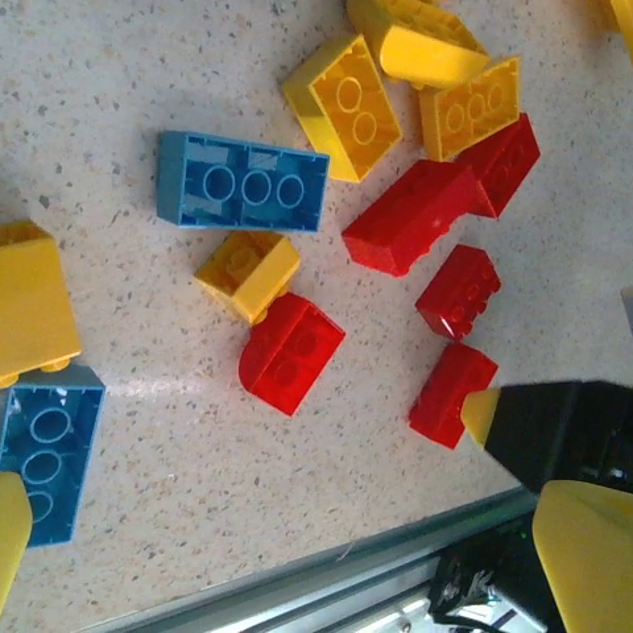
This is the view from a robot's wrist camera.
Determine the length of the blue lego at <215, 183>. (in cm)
around 6.6 centimeters

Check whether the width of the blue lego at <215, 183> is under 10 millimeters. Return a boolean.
false

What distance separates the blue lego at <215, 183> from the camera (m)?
around 0.185 meters

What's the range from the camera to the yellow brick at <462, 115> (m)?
around 0.245 meters

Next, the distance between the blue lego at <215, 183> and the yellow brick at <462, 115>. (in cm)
around 13.6 centimeters

